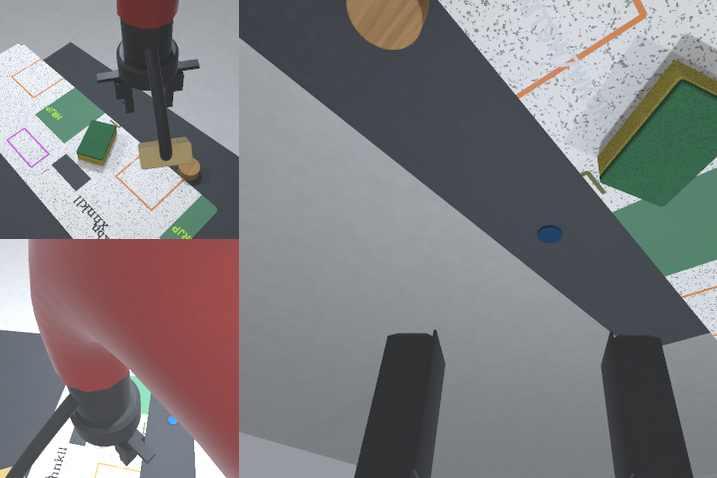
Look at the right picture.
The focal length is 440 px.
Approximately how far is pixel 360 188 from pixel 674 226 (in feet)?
4.43

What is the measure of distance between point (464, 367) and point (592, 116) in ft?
8.22

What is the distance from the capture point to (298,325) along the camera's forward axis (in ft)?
7.96

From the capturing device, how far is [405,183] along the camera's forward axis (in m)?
1.54

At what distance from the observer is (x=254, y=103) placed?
135.5 centimetres

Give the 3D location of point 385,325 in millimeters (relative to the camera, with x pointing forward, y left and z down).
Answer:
(2330, 473, 444)

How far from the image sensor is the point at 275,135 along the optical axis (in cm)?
143.6

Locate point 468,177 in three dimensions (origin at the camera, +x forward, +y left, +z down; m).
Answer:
(0.356, 0.007, -0.049)

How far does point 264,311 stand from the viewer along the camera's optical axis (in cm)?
233.4

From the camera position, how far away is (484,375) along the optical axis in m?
2.71

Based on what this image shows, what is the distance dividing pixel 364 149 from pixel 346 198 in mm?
261

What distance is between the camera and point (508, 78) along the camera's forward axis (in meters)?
0.28

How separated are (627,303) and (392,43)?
0.35 meters

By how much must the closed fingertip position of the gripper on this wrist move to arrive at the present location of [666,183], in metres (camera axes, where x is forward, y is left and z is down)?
(0.179, -0.118, -0.068)

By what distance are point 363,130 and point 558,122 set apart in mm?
141

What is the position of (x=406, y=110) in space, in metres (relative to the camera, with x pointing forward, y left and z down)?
(0.313, 0.049, -0.090)

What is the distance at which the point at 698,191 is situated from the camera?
338 mm

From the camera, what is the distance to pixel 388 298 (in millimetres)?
2123

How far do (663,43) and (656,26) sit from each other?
0.01m
